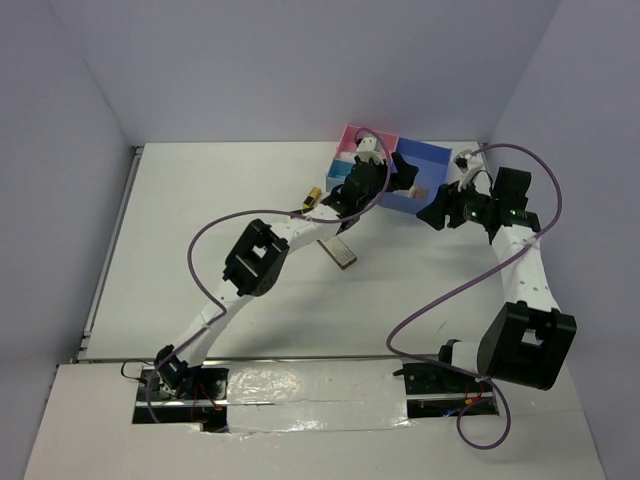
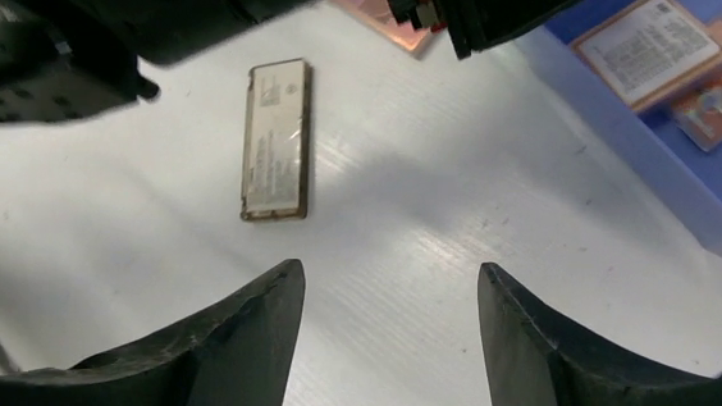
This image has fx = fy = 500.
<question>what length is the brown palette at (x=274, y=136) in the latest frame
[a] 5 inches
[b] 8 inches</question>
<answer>[a]</answer>
